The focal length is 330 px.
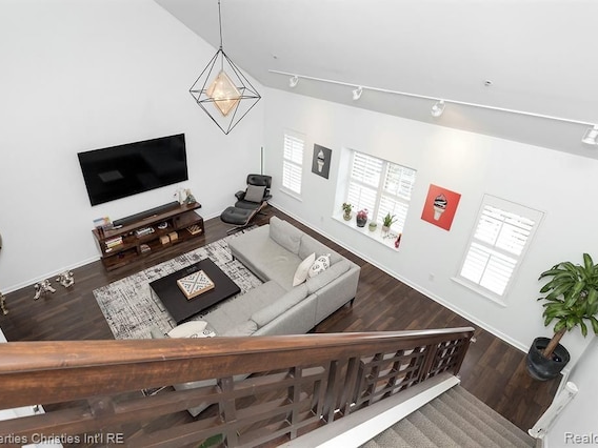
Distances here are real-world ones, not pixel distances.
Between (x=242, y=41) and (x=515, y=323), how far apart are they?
5.79 m

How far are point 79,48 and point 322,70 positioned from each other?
3.49m

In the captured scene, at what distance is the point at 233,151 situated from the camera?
7.26m

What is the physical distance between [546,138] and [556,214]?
37.6 inches

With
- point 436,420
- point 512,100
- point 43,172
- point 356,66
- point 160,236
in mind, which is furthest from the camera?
point 160,236

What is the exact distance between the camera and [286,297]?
4.21 m

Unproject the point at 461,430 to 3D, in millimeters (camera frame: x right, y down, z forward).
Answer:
(1260, 1605, 2588)

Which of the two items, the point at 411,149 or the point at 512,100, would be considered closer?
the point at 512,100

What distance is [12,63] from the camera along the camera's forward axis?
4.24 metres

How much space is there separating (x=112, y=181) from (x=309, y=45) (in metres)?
3.98

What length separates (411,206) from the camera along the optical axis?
5437 millimetres

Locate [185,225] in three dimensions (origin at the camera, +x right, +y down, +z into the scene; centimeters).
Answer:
(-223, 3, 647)

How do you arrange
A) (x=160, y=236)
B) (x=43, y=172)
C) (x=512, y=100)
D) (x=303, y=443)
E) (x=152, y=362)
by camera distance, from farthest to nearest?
(x=160, y=236), (x=43, y=172), (x=512, y=100), (x=303, y=443), (x=152, y=362)

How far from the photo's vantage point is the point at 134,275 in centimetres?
568

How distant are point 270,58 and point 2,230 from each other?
15.8 feet

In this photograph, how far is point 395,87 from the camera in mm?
4165

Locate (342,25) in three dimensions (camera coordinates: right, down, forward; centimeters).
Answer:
(44, -200, 335)

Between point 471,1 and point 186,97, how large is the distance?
5.03 meters

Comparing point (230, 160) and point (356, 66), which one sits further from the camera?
point (230, 160)

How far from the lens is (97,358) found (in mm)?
655

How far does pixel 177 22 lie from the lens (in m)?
5.47

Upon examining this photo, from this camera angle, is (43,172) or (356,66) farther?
(43,172)

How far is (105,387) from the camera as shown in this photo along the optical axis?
0.70 m
